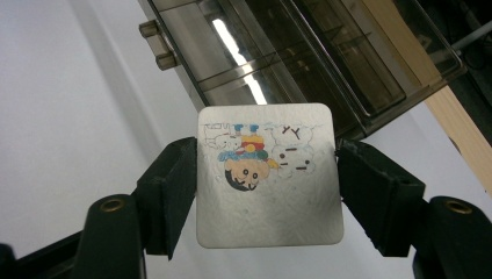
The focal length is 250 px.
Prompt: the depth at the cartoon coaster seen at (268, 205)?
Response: 8.9cm

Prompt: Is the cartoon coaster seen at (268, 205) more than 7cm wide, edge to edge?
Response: nope

